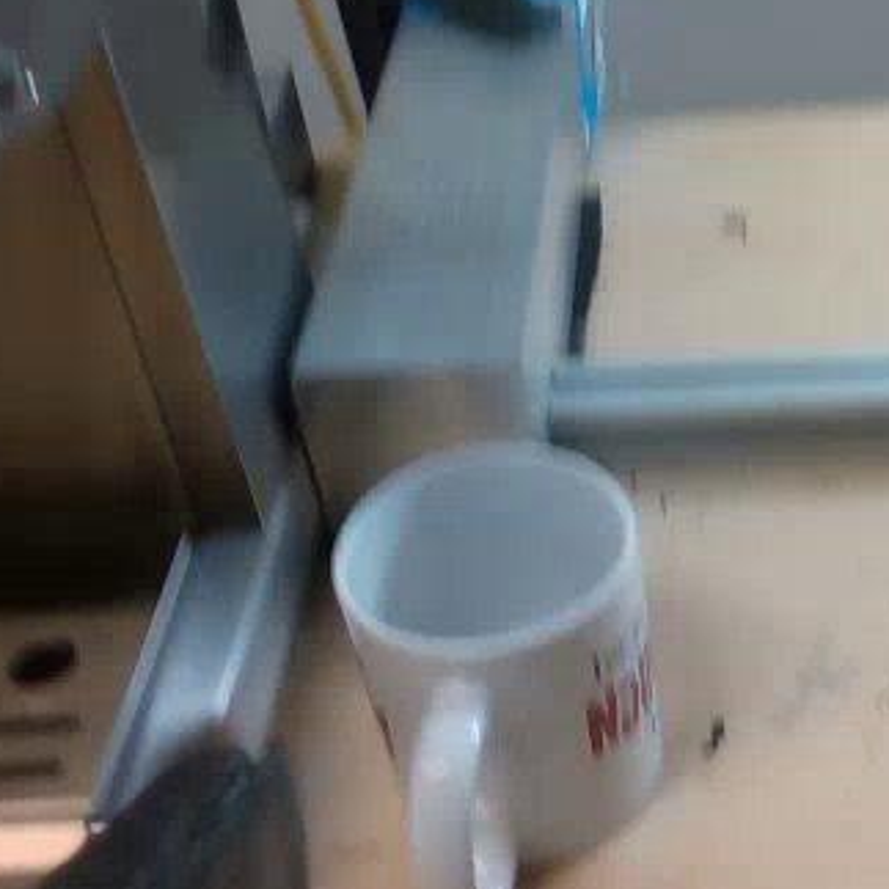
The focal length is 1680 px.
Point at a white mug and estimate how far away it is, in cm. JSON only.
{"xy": [513, 672], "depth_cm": 42.6}
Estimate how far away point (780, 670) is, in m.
0.531
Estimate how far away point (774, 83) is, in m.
1.417
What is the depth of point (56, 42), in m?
0.406
